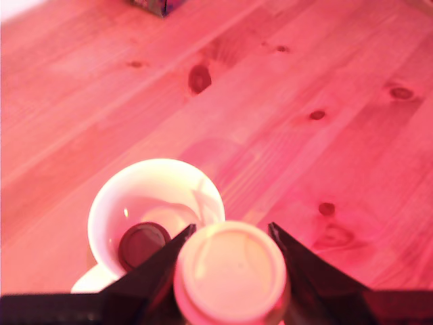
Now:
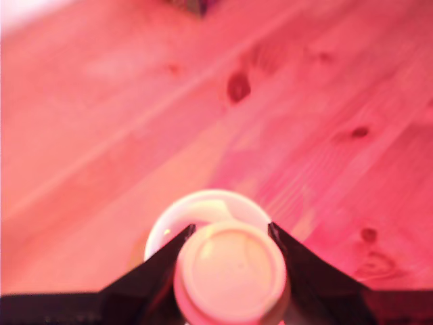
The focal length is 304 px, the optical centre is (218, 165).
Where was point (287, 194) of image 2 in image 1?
[247, 175]
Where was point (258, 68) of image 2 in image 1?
[219, 61]
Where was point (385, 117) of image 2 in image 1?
[341, 100]
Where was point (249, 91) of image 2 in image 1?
[210, 82]
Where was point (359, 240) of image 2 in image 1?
[317, 214]
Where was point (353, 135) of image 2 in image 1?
[310, 118]
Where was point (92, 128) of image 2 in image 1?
[54, 122]
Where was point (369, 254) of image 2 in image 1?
[328, 227]
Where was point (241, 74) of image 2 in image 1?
[202, 67]
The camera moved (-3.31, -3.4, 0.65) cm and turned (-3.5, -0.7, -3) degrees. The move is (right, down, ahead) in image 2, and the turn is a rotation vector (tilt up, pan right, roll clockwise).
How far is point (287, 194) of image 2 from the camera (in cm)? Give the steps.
Match in image 1: (247, 175)
Lens distortion: small
With the camera's turn undone = (247, 175) rotated by (3.5, 0.7, 3) degrees = (251, 158)
Parallax in x = 251 − 287 = -36 px
Pixels from centre = 251 − 218 = 33 px
Depth = (focal length × move right − pixels from centre × move ahead) / parallax = (304 × (-3.31) − 33 × 0.65) / (-36) = (-1006.24 − 21.45) / (-36) = -1027.69 / (-36) = 28.5 cm
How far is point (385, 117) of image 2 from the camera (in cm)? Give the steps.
Match in image 1: (341, 100)
Lens distortion: small
With the camera's turn undone = (341, 100) rotated by (3.5, 0.7, 3) degrees = (351, 87)
Parallax in x = 351 − 385 = -34 px
Pixels from centre = 351 − 218 = 133 px
Depth = (focal length × move right − pixels from centre × move ahead) / parallax = (304 × (-3.31) − 133 × 0.65) / (-34) = (-1006.24 − 86.45) / (-34) = -1092.69 / (-34) = 32.1 cm
